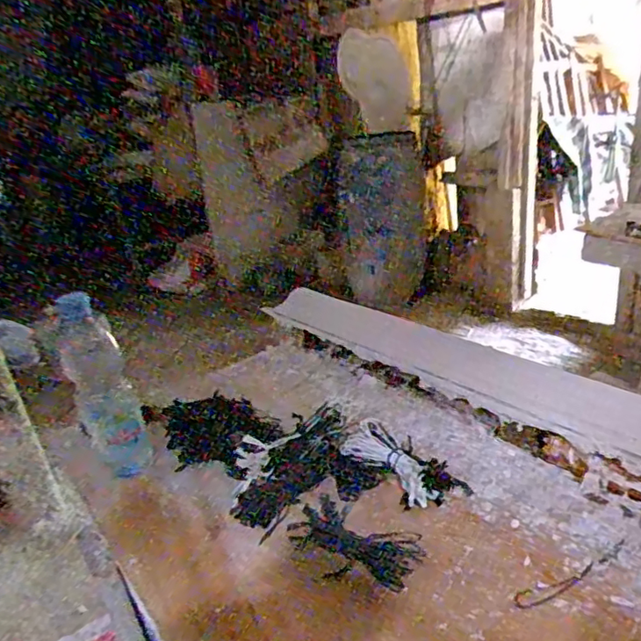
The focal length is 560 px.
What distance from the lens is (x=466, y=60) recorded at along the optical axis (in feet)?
8.47

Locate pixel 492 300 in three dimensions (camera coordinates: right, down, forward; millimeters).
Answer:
(837, -92, 2688)

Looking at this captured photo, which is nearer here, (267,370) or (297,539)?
(297,539)

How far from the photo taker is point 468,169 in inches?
103.37

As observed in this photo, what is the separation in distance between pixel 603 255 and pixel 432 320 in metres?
1.42

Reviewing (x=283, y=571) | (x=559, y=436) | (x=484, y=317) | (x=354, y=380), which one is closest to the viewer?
(x=283, y=571)

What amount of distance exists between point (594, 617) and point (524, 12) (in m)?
2.45

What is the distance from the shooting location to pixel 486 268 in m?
2.71

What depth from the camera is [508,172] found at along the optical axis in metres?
2.54

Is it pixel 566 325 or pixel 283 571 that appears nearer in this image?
pixel 283 571

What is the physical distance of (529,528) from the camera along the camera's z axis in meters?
0.55

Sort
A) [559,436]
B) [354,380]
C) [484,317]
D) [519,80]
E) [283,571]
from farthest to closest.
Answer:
[484,317] → [519,80] → [354,380] → [559,436] → [283,571]

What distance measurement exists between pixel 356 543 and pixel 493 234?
2.34 metres

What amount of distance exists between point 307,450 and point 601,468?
32.7 cm

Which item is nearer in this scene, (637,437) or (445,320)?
(637,437)

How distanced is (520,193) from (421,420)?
2.11 metres

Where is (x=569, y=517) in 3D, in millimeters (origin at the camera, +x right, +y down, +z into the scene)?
(259, 205, 550)

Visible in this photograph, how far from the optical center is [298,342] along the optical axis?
3.146 feet

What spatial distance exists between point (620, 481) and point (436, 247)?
2400 mm

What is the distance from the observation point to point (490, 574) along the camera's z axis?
0.50m

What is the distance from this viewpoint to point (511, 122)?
2.46 meters

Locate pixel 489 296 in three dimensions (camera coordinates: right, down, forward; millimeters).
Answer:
(827, -114, 2700)

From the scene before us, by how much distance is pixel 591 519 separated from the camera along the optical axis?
1.788 feet
